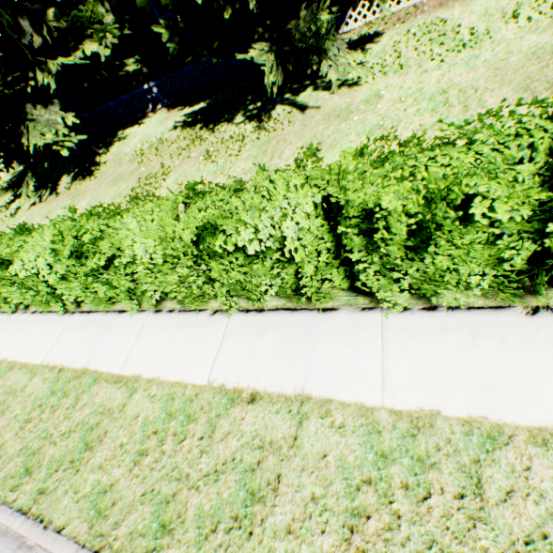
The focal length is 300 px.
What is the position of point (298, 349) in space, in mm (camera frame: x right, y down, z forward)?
(269, 943, 3873)

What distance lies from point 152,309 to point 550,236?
5456mm

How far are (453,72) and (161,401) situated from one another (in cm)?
855

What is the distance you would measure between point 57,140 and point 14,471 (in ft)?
34.3

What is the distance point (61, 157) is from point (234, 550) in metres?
20.1

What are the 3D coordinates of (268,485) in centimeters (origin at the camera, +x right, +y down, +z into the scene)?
(-9, 214, 307)

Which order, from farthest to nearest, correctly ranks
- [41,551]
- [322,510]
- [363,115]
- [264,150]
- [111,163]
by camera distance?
[111,163]
[264,150]
[363,115]
[41,551]
[322,510]

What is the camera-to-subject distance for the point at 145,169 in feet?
33.5

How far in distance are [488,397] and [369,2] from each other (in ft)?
27.3

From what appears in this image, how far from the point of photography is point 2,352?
21.2 feet

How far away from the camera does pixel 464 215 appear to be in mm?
2616

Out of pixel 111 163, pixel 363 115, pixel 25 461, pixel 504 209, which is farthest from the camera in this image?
pixel 111 163

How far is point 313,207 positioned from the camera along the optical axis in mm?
3246

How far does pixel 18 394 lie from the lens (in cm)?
539

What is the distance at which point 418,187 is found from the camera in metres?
2.40

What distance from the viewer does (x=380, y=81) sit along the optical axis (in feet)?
25.0

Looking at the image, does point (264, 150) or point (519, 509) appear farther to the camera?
point (264, 150)

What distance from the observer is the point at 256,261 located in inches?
146

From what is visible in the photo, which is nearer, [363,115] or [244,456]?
[244,456]

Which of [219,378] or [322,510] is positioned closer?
[322,510]

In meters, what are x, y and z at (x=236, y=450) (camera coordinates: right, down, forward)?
(-0.47, 1.97, 3.39)

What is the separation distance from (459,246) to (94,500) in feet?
16.6

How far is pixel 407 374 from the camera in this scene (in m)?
3.23
